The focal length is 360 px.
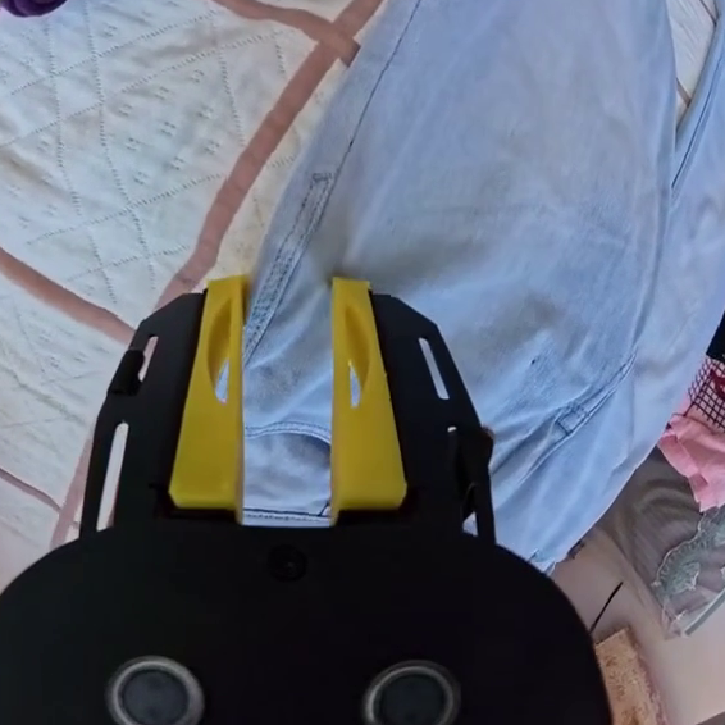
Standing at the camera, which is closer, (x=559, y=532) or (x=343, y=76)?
(x=343, y=76)

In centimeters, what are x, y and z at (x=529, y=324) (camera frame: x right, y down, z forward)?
(9.8, -1.8, 20.2)

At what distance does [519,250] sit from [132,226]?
7.82 inches

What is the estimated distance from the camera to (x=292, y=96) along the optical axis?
0.126 meters

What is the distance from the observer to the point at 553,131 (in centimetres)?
15.9

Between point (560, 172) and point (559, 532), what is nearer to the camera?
point (560, 172)

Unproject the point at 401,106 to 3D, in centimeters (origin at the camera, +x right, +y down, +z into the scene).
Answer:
(2.4, -11.3, 13.7)

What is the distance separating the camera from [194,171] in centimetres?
13.1

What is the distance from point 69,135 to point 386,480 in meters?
0.189

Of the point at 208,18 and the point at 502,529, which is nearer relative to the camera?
the point at 208,18

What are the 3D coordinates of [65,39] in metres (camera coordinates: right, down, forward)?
(-0.131, -0.147, 0.079)

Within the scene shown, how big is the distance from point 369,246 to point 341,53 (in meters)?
0.092

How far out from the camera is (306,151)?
136mm

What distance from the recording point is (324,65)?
122 mm

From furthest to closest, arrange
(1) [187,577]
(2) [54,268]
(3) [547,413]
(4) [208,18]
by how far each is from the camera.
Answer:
1. (3) [547,413]
2. (2) [54,268]
3. (4) [208,18]
4. (1) [187,577]

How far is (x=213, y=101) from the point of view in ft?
0.386

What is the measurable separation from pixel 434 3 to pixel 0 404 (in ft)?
1.157

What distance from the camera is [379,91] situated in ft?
0.430

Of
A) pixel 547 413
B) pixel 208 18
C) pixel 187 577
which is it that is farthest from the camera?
pixel 547 413

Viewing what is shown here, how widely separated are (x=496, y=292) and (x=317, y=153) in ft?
0.390

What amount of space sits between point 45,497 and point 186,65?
31.8 centimetres

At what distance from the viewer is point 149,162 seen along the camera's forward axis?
12.3 centimetres

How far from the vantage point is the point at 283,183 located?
14.3 cm
